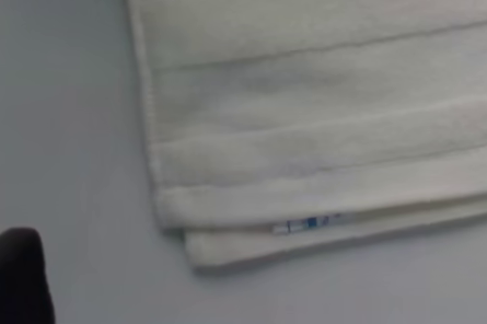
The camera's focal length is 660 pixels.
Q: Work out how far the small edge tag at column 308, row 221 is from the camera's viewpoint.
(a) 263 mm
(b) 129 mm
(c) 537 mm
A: (a)
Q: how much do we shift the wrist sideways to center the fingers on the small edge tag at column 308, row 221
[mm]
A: right 9 mm
